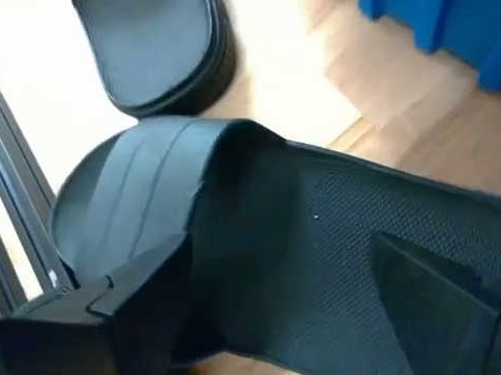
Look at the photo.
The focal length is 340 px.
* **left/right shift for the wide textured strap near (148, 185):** Left 5.1 centimetres
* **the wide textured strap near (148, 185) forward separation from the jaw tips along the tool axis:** 2.3 centimetres
